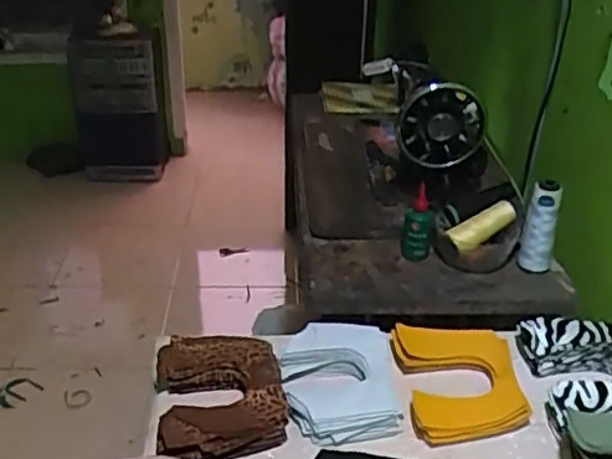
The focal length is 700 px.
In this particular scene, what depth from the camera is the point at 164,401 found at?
0.80 meters

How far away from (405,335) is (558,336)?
17.9 centimetres

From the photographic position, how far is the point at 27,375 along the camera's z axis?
1982 millimetres

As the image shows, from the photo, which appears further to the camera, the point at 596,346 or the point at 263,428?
the point at 596,346

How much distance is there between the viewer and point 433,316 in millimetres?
1021

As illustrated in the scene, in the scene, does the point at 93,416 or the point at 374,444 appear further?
the point at 93,416

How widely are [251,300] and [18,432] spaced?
0.87 meters

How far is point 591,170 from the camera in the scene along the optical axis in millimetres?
1106

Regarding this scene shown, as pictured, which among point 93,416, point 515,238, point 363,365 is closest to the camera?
point 363,365

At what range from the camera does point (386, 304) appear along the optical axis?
1022 mm

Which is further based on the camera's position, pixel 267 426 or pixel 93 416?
pixel 93 416

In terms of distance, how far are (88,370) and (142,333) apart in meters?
0.21

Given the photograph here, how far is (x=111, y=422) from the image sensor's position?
180.6cm

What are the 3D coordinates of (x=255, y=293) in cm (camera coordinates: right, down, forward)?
(-17.6, 22.1, 240.8)

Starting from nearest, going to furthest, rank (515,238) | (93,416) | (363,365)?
(363,365)
(515,238)
(93,416)

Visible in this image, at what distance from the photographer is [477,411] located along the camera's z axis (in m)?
0.78

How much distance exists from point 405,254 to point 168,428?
51.4 centimetres

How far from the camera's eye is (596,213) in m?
1.09

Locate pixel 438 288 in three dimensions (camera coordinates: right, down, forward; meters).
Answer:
(0.196, 0.087, 1.037)

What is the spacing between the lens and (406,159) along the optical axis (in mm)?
1208

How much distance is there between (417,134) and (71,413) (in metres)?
1.25

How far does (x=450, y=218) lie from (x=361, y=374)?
38.0 cm

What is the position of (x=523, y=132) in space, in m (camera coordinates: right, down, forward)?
(0.461, -0.207, 1.498)
